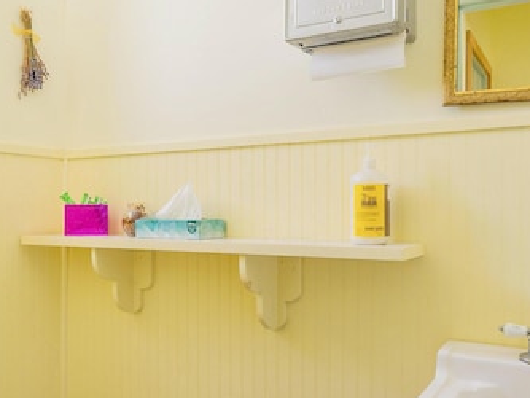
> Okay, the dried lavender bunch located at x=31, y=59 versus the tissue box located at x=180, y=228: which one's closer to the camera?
Of the two, the dried lavender bunch located at x=31, y=59 and the tissue box located at x=180, y=228, the one nearest the camera is the tissue box.
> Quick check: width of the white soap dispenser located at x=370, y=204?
The white soap dispenser located at x=370, y=204 measures 0.08 m across.
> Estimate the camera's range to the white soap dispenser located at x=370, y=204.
The estimated depth of the white soap dispenser located at x=370, y=204 from the camera is 1.31 m.
